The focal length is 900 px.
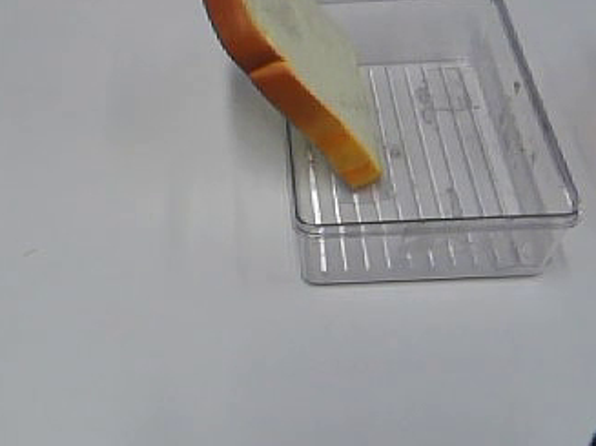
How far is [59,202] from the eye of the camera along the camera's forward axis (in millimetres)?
490

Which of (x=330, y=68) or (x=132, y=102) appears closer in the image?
(x=330, y=68)

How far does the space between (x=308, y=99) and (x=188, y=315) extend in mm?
123

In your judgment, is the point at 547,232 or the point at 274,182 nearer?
the point at 547,232

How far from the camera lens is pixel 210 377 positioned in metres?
0.42

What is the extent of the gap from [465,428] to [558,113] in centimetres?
22.8

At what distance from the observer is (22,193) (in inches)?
19.45

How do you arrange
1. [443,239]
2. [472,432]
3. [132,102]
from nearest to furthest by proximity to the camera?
[472,432] → [443,239] → [132,102]

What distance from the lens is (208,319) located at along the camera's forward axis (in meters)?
0.44

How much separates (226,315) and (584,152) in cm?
23.1

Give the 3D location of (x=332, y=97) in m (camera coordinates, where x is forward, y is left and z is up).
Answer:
(0.474, -0.018, 0.065)

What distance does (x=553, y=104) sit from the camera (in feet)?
1.83

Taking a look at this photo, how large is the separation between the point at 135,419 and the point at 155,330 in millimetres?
50

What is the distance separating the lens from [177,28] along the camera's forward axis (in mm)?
602

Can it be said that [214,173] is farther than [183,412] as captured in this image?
Yes

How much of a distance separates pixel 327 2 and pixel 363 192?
0.405 ft

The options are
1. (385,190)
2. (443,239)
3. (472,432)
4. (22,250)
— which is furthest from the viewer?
(385,190)

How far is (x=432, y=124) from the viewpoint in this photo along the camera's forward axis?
21.29 inches

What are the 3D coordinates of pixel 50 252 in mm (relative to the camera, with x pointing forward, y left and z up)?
(466, 131, -15)

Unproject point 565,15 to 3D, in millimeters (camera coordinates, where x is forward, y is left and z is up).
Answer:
(617, -174, 135)

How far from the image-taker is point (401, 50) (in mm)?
577

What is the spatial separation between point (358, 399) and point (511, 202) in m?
0.15

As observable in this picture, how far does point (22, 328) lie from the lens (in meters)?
0.43
